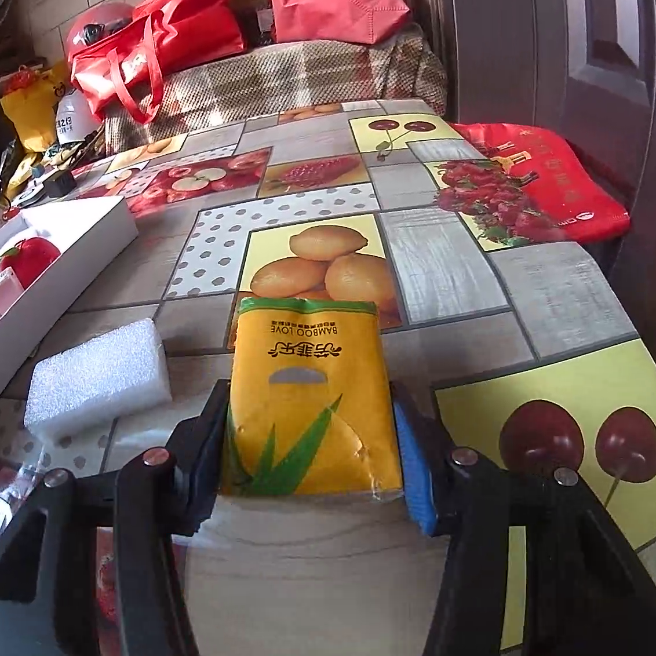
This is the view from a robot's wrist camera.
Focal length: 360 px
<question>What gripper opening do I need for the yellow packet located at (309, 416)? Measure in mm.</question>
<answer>48 mm or so.</answer>
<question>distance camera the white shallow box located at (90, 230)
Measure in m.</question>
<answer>Its depth is about 0.254 m.</answer>
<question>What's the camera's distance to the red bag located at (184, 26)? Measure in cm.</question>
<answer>Estimated at 51.7 cm.</answer>
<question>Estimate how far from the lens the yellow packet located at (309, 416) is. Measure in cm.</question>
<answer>Around 9.7 cm.</answer>
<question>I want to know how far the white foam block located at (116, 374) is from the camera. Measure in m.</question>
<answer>Roughly 0.160 m from the viewpoint.</answer>
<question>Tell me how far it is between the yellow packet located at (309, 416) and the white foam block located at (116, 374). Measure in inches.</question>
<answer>It comes to 4.6 in.</answer>
